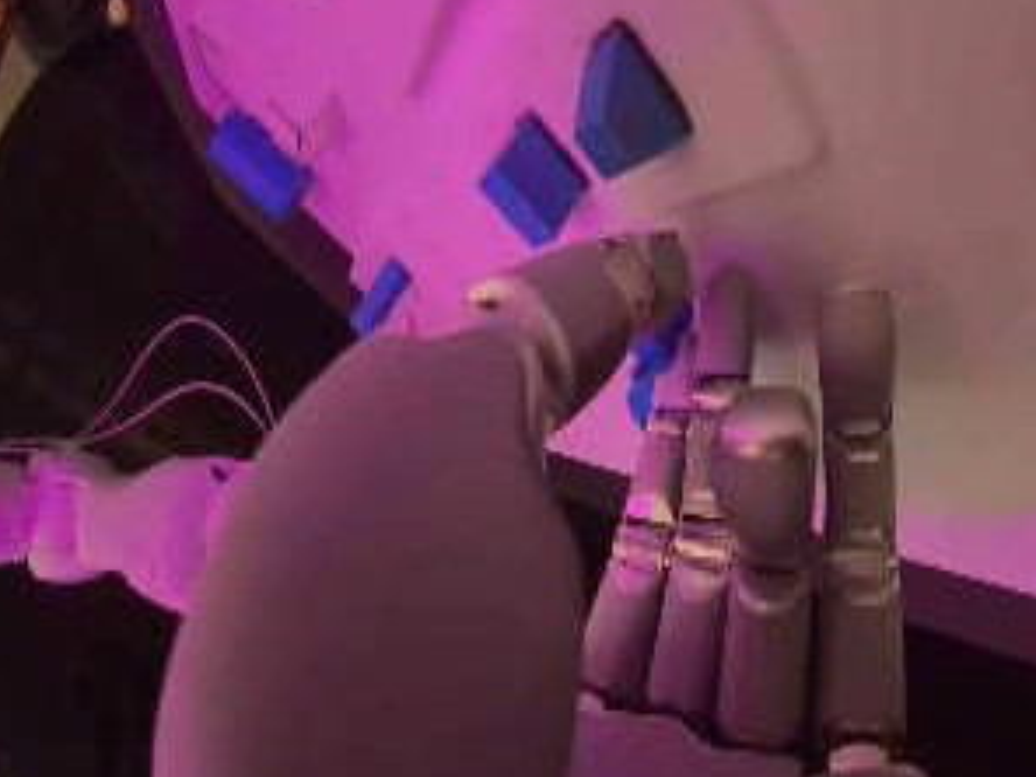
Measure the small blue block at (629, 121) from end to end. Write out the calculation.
Real size: about 1.8 cm
Endpoints: (589, 60), (653, 156)
Size in the image = sqrt((653 - 589)^2 + (156 - 60)^2) = 115 px
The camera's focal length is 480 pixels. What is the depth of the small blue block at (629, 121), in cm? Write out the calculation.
Depth = focal length * real size / size in the image = 480 * 1.8 / 115 = 7.5 cm
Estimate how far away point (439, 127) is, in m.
0.137
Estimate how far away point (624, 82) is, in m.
0.072
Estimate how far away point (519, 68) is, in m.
0.096
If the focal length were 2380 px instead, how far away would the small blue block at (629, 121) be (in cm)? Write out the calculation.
Depth = focal length * real size / size in the image = 2380 * 1.8 / 115 = 37.3 cm
